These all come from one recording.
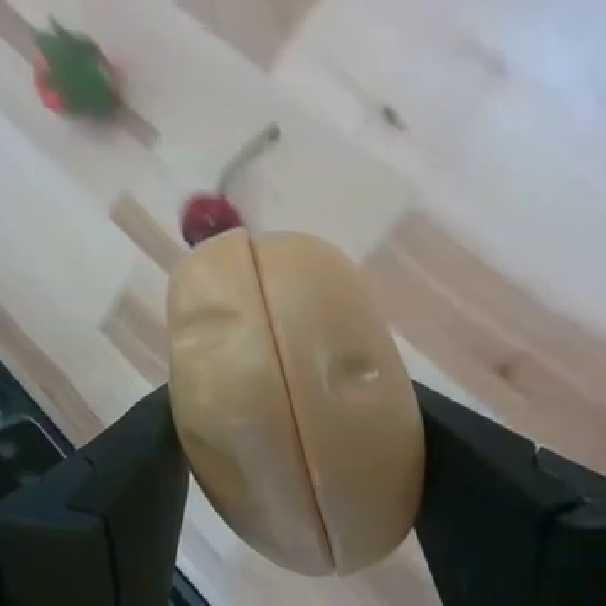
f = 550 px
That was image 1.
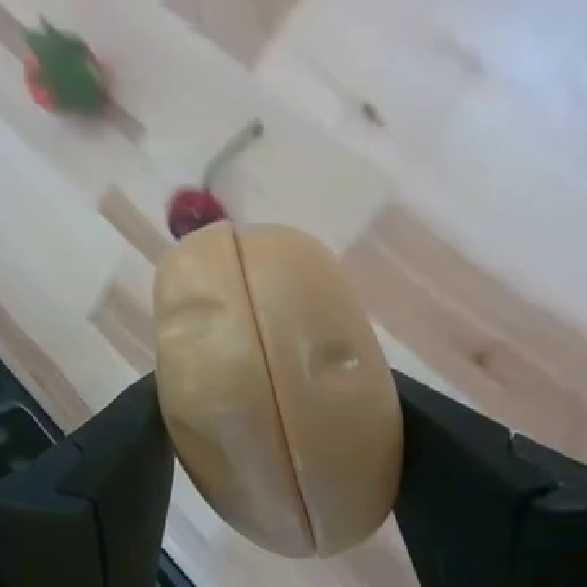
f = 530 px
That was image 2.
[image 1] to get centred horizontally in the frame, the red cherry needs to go right.
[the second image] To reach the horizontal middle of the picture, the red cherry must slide right.
